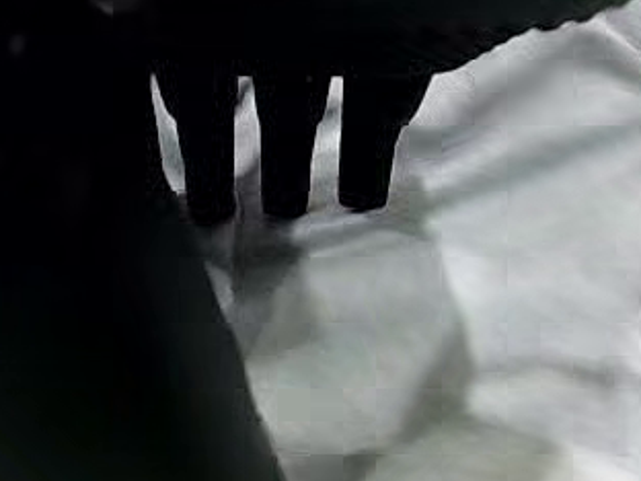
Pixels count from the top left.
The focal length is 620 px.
Kindly provide the distance between the spot at [442, 42] and the spot at [173, 130]. (in mm) Answer in JSON. Answer: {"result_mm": 78}
Compare the depth of the spot at [249, 362] and the spot at [85, 410]. Which is farther? Answer in JSON. Answer: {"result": "spot at [249, 362]"}
How far back from the lens is the spot at [3, 346] (mm)? Answer in JSON. Answer: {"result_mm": 63}
Measure the straight-line distance from the spot at [85, 410] to the spot at [448, 33]. (in mm) Answer in JSON. Answer: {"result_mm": 61}
Which has the larger depth value, the spot at [99, 457] or the spot at [173, 130]? Answer in JSON. Answer: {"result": "spot at [173, 130]"}
